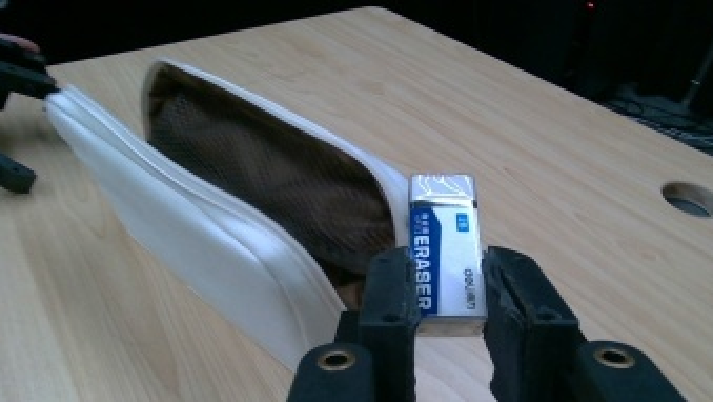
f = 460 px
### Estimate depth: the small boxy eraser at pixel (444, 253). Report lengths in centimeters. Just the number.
9.3

